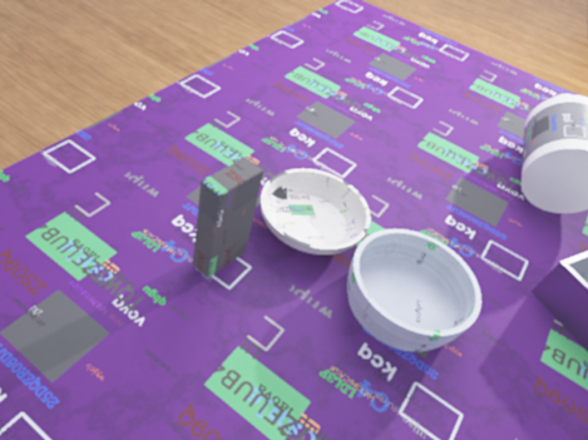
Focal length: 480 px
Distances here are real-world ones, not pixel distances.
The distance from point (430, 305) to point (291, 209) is 127 millimeters.
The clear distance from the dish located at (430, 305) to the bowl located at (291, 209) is 5 millimeters.
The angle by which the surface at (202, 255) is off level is 90 deg.
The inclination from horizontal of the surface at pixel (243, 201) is 90 deg.
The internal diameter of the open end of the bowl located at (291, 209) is 81 millimeters.
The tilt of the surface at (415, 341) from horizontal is 83 deg.
